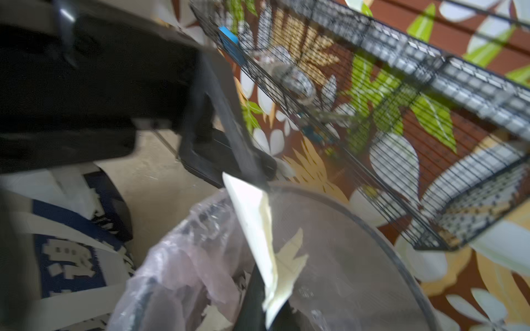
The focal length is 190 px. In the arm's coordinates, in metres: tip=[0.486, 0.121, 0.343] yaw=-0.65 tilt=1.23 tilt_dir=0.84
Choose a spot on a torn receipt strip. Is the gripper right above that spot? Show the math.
Torn receipt strip: pixel (280, 268)
Spot straight below the gripper: (265, 270)
Offset right in the image: about 0.004 m
Offset up in the image: about -0.002 m
Image right, in the arm's axes = (cos(yaw), sin(yaw)) = (cos(-0.65), sin(-0.65)) = (0.796, -0.605)
Image up, in the arm's axes = (-sin(yaw), cos(yaw)) = (0.605, 0.796)
Move = offset right * image right + offset up * image up = 0.004 * (0.796, -0.605) + (-0.002) * (0.605, 0.796) = (0.002, -0.004) m
New position = tip + move = (0.486, 0.121) + (0.002, -0.004) = (0.488, 0.117) m
Distance to move = sqrt(0.002^2 + (-0.004)^2) = 0.004 m
Lined up (within 0.02 m)? 0.004 < 0.02, so yes
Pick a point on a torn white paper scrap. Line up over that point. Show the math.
Torn white paper scrap: pixel (212, 319)
Spot straight below the gripper: (265, 270)
Offset right in the image: about -0.022 m
Offset up in the image: about -0.004 m
Image right, in the arm's axes = (cos(yaw), sin(yaw)) = (cos(-0.65), sin(-0.65)) = (0.796, -0.605)
Image up, in the arm's axes = (-sin(yaw), cos(yaw)) = (0.605, 0.796)
Move = offset right * image right + offset up * image up = -0.022 * (0.796, -0.605) + (-0.004) * (0.605, 0.796) = (-0.020, 0.010) m
New position = tip + move = (0.486, 0.121) + (-0.020, 0.010) = (0.466, 0.131) m
Distance to move = sqrt((-0.020)^2 + 0.010^2) = 0.022 m
Lined up before moving (within 0.02 m)? 0.022 >= 0.02, so no
